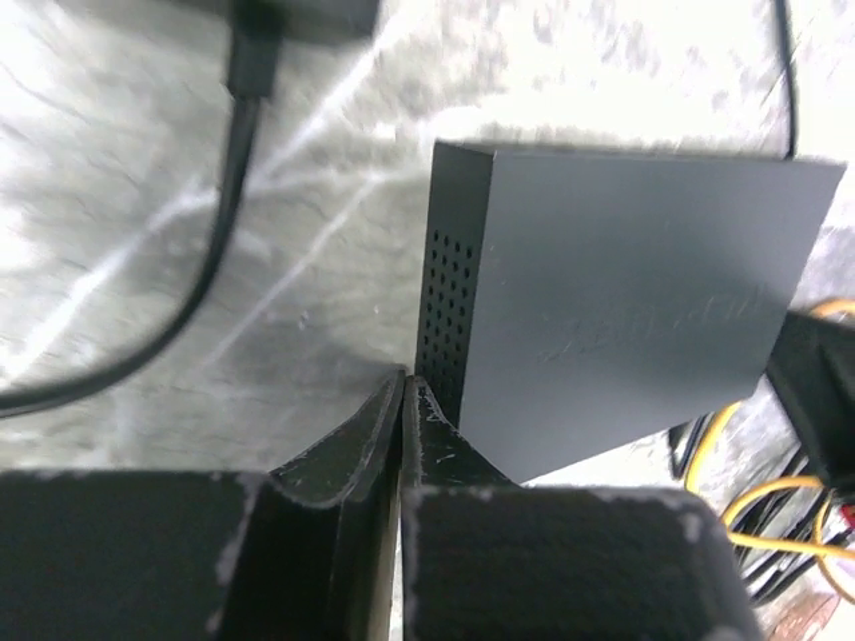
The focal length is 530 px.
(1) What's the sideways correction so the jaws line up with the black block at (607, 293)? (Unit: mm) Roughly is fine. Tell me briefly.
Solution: It comes to 57 millimeters to the right.
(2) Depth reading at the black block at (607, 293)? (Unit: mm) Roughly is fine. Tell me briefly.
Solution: I'd say 147 millimeters.
